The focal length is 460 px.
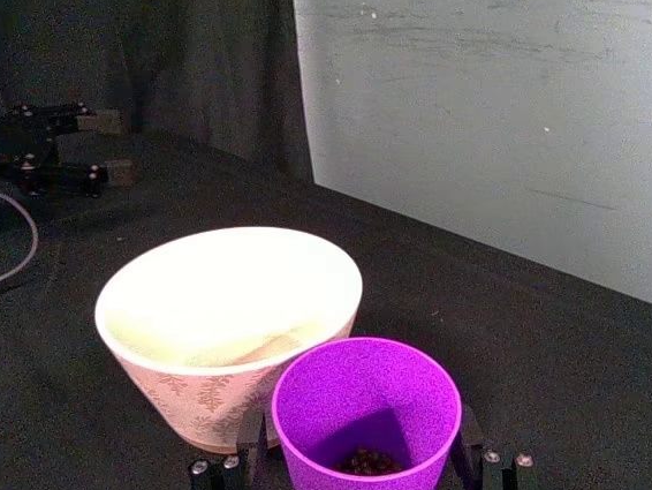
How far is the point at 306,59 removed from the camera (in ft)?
3.06

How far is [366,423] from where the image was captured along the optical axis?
0.547 feet

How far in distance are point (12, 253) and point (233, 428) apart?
1.172ft

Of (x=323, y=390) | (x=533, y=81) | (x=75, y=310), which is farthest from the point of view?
(x=533, y=81)

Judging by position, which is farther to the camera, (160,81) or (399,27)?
(160,81)

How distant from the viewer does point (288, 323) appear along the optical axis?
29.9 cm

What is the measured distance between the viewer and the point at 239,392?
0.19m

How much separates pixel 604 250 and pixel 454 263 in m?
0.37

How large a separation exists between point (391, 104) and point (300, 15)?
0.909 ft

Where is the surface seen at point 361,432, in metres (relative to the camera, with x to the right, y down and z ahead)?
(0.013, 0.070, 0.168)

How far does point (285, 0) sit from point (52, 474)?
0.80 meters

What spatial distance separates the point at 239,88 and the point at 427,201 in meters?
0.43

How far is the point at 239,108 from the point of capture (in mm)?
909

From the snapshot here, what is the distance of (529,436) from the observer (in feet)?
0.80

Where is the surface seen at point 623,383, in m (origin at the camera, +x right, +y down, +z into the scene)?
(0.181, 0.084, 0.271)

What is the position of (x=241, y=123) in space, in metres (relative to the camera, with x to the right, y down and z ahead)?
(-0.171, -0.245, 0.923)

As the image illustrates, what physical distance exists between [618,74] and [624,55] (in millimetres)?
21

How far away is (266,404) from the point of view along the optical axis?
197 mm

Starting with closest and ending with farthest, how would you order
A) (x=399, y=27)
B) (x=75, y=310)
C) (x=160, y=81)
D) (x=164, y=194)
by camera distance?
(x=75, y=310) < (x=164, y=194) < (x=399, y=27) < (x=160, y=81)

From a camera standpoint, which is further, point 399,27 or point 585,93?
point 399,27

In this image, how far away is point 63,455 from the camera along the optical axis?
0.775ft

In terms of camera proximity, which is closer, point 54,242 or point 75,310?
point 75,310

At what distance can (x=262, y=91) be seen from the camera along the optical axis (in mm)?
890
